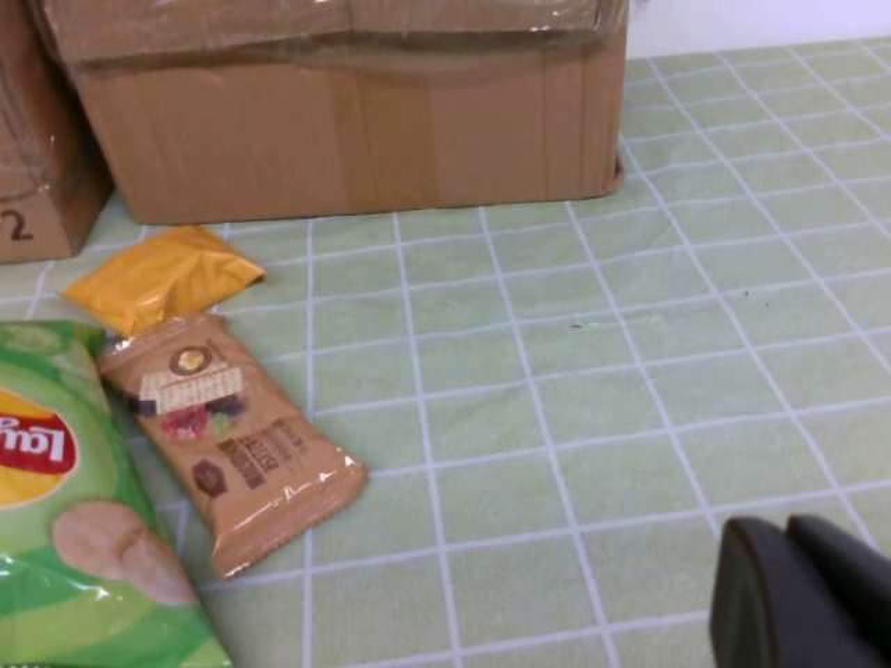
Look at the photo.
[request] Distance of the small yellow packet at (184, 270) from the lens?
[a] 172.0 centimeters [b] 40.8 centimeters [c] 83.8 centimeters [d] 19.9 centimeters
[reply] [b]
